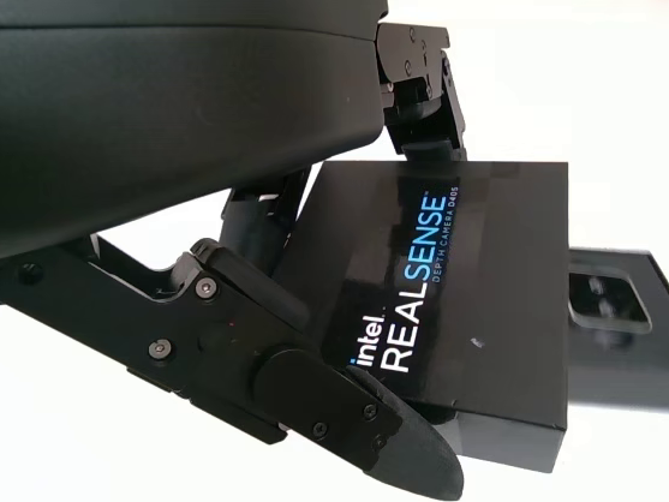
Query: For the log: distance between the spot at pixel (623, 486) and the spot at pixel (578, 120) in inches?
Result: 12.3
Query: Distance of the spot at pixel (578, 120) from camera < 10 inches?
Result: no
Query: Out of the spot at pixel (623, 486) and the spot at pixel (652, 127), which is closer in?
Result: spot at pixel (623, 486)
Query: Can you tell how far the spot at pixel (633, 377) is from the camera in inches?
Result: 8.7
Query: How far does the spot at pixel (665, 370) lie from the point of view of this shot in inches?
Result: 8.6
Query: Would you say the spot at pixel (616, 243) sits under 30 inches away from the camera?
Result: yes
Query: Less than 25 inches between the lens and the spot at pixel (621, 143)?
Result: yes
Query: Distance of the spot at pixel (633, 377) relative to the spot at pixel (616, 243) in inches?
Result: 5.3
